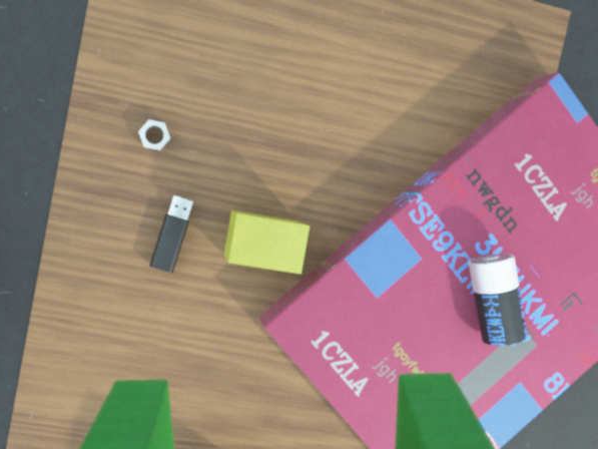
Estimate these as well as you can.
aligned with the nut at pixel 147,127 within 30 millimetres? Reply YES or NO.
NO.

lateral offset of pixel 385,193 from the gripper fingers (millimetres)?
69 millimetres to the right.

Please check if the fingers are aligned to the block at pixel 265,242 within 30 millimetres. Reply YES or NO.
NO.

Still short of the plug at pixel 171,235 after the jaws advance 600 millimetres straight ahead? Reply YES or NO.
NO.

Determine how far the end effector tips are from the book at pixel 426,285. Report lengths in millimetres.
~291 millimetres.

